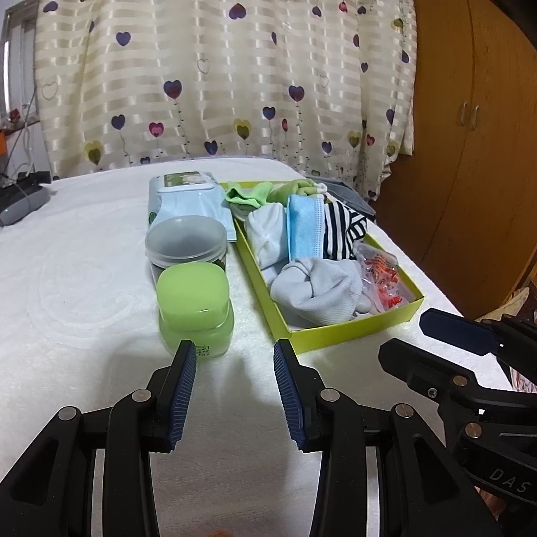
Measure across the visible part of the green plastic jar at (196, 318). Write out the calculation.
Physical size ≈ 6.7 cm
Edge pixels: (192, 263), (199, 357)
Size in the image = √((199 − 192)² + (357 − 263)²) = 94 px
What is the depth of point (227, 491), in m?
0.114
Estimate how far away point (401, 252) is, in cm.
31.1
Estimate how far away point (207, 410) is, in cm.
15.7
